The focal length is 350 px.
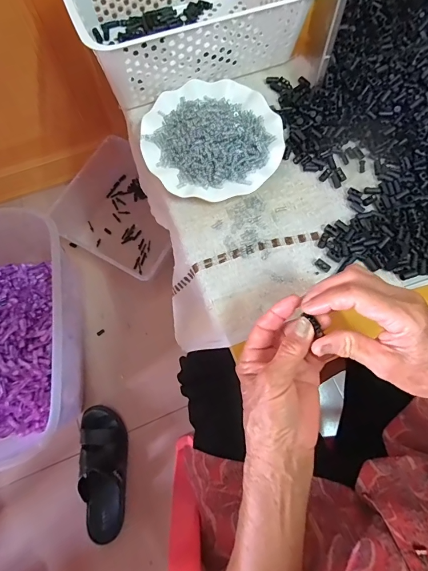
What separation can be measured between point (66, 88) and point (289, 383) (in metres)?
0.726

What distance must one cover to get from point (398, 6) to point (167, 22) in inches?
13.33

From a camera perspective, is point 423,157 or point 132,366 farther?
point 132,366

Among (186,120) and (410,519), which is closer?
(410,519)

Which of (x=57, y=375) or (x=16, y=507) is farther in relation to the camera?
(x=16, y=507)

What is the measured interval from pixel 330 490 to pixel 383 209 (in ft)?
1.079

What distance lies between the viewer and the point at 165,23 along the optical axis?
497 millimetres

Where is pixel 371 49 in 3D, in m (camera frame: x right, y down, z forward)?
(0.214, -0.322, 0.444)

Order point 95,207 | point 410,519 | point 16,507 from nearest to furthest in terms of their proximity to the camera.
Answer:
point 410,519
point 16,507
point 95,207

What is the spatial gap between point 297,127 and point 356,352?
12.39 inches

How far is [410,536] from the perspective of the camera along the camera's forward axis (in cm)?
30.5

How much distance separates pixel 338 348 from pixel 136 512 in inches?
28.65

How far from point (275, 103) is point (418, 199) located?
0.760ft

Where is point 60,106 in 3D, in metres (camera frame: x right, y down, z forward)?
(-0.334, -0.392, 0.715)

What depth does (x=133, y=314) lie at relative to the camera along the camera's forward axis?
35.38 inches

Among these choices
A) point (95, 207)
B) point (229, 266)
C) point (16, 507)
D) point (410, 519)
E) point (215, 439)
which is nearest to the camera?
point (410, 519)

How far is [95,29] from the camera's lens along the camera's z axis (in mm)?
491

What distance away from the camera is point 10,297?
824 mm

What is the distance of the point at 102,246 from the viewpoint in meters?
0.931

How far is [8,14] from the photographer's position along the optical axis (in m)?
0.515

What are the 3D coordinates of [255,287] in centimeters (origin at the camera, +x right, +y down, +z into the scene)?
(4.9, 0.0, 41.2)

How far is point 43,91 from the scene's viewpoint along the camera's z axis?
26.15 inches

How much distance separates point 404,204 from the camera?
1.417 ft
